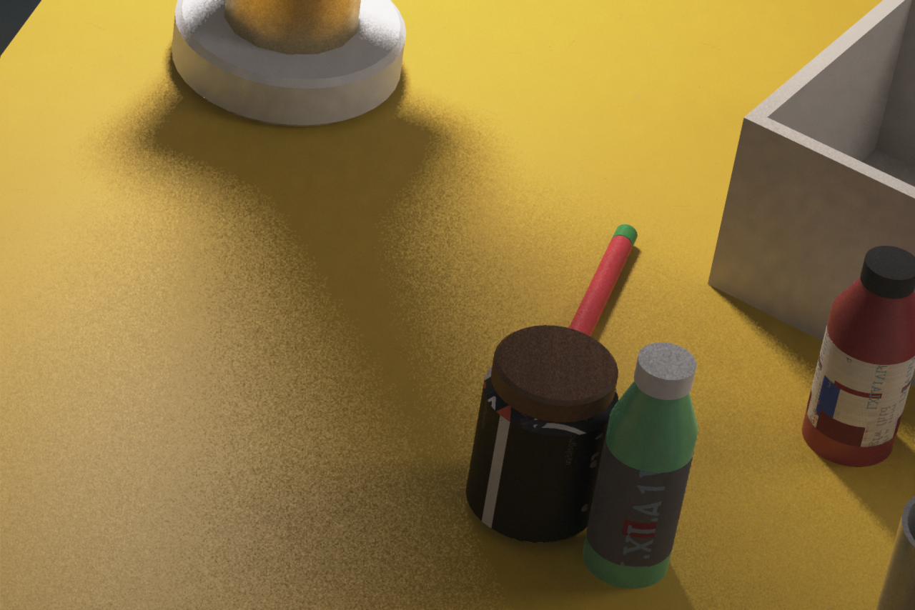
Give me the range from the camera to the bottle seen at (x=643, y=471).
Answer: Approximately 1.7 m
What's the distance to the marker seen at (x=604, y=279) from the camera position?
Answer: Approximately 1.9 m
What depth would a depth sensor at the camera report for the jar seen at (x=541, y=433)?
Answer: Approximately 1.7 m
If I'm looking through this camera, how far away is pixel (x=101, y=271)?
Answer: Approximately 1.9 m
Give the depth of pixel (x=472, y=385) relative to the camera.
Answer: Approximately 1.9 m
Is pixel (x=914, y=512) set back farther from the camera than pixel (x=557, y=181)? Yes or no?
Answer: No
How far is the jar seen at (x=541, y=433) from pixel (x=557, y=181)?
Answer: Approximately 0.3 m
